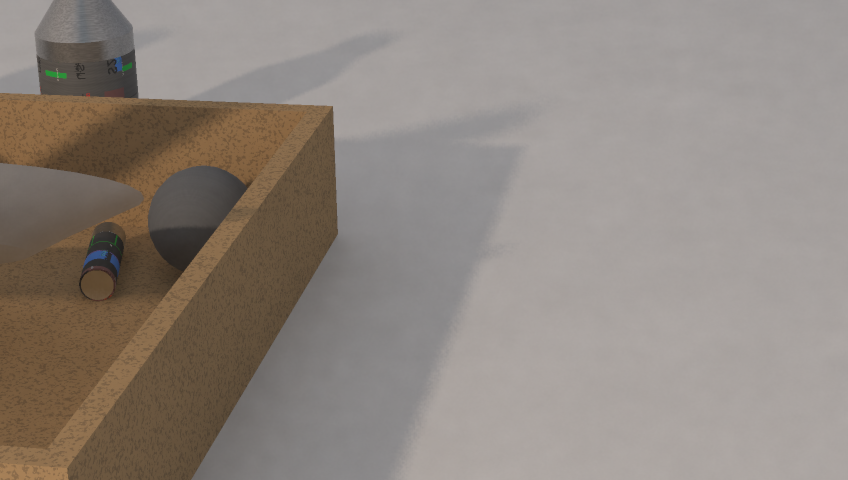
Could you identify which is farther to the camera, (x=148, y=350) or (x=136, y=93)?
(x=136, y=93)

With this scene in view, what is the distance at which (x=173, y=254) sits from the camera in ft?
2.978

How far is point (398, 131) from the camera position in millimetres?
1154

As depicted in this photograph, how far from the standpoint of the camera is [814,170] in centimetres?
107.2

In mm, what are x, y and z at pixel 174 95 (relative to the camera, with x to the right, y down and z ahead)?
(-174, -101, 1235)

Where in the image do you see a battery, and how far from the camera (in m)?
(102, 261), 0.905 m

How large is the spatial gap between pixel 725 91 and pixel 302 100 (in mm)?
292

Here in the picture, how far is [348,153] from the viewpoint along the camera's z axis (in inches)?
43.92

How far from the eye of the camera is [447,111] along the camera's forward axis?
1.191 metres

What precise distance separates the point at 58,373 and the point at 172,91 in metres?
0.449

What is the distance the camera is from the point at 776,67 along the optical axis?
1272 mm

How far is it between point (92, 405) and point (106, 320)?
9.64 inches

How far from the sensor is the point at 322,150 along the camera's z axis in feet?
3.093

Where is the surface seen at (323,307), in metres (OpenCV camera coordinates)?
(-0.051, 0.034, 0.898)

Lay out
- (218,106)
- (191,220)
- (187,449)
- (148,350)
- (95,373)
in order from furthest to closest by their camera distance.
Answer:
(218,106) > (191,220) > (95,373) > (187,449) > (148,350)

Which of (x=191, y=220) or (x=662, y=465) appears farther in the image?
(x=191, y=220)

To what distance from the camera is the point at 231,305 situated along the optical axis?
2.576 ft

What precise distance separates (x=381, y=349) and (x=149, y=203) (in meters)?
0.206
